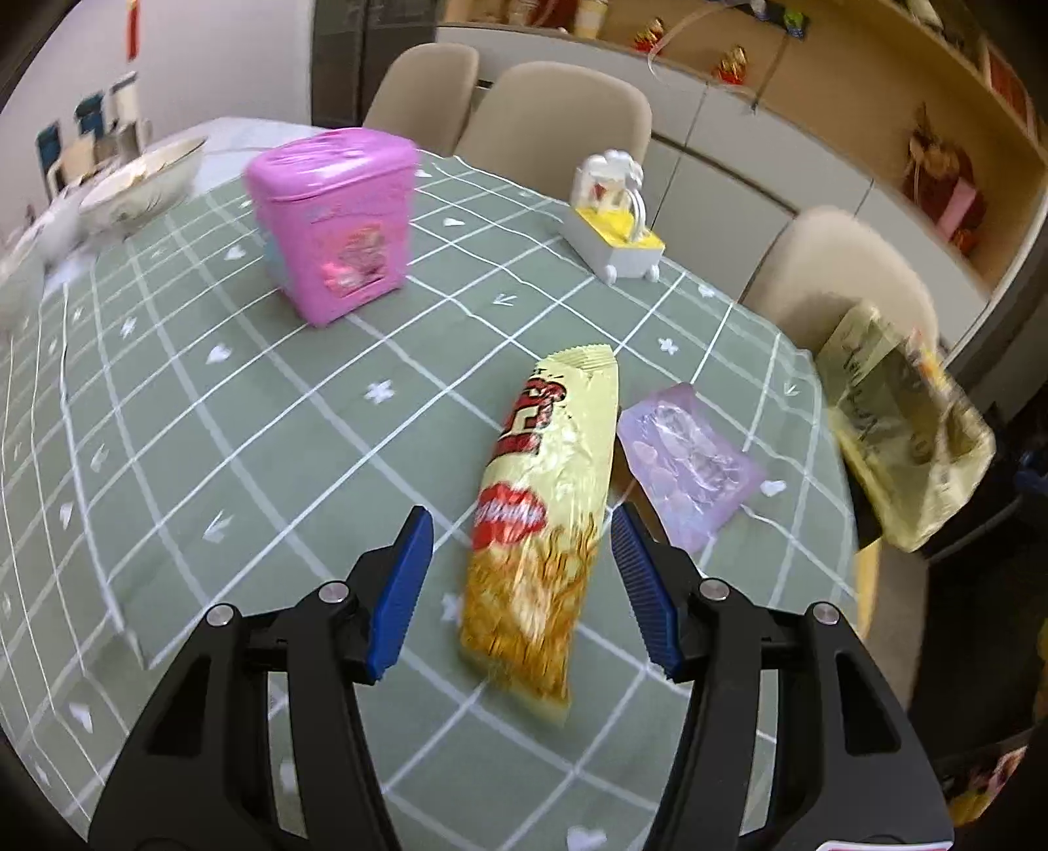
Left/right direction to push the yellow wrapper at (543, 486) to the pink tin at (333, 196): left.
The pink wrapper at (696, 480) lies, in relation to the pink tin at (333, 196), on the right side of it in the image.
the on-screen vertical direction for getting the pink tin at (333, 196) to the pink wrapper at (696, 480) is down
Along the image's vertical axis, the yellow wrapper at (543, 486) is displaced from the pink tin at (333, 196) in this direction: down.
